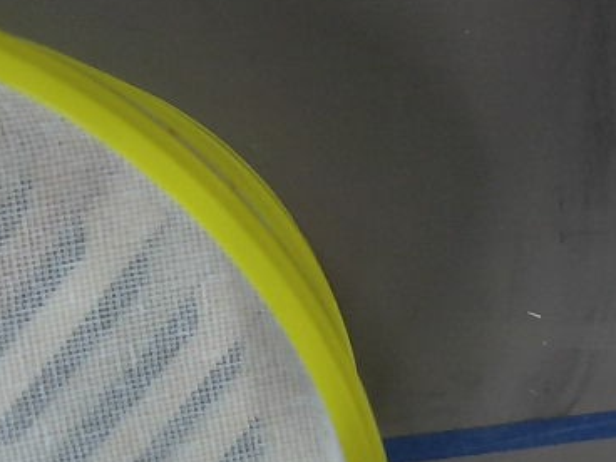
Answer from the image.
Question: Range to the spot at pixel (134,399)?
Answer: It's about 16.9 cm away.

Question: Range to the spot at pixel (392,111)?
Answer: It's about 24.9 cm away.

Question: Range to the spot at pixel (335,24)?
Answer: It's about 24.5 cm away.

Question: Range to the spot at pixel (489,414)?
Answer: It's about 26.4 cm away.

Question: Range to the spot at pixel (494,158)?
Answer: It's about 25.3 cm away.

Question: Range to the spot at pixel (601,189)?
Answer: It's about 25.6 cm away.

